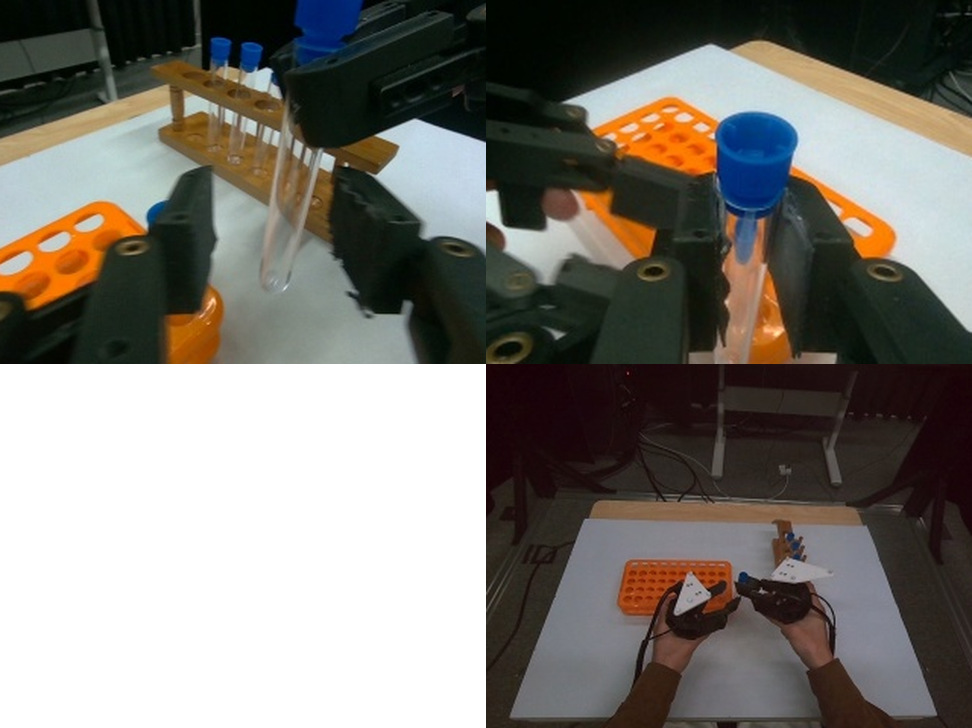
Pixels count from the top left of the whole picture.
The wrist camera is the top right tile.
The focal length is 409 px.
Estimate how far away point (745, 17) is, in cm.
153.8
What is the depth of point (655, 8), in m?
1.24
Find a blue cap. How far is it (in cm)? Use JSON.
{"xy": [757, 164], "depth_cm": 6.8}
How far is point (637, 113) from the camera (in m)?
0.37
